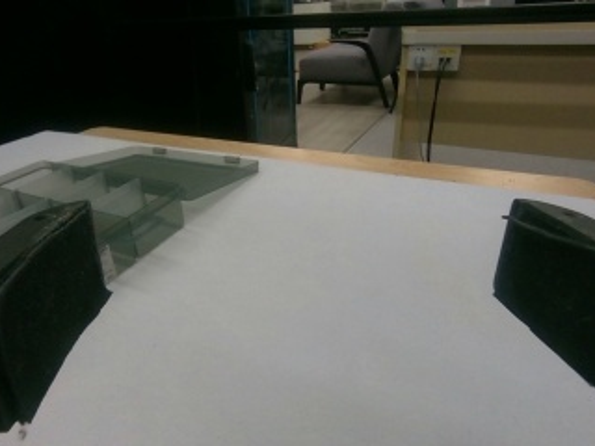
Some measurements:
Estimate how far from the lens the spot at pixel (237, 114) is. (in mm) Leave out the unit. 1540
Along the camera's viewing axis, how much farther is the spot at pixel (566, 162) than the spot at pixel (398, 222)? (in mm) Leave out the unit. 948
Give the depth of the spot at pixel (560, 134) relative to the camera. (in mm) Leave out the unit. 1305
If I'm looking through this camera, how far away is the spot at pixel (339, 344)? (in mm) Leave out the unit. 238
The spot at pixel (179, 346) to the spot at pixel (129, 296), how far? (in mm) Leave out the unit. 68
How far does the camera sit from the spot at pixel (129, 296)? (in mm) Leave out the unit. 282
